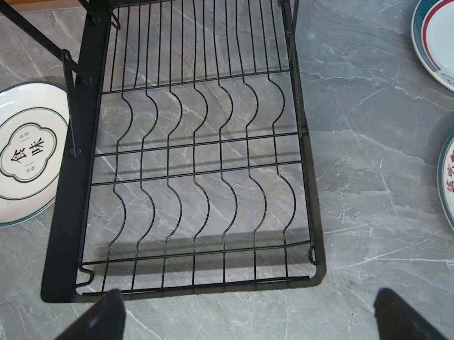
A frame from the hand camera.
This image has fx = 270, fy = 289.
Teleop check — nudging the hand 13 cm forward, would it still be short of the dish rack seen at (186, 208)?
Yes.

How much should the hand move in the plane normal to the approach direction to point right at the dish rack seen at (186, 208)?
Left: 8.8 cm, down: 13.0 cm.

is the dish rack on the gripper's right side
No.

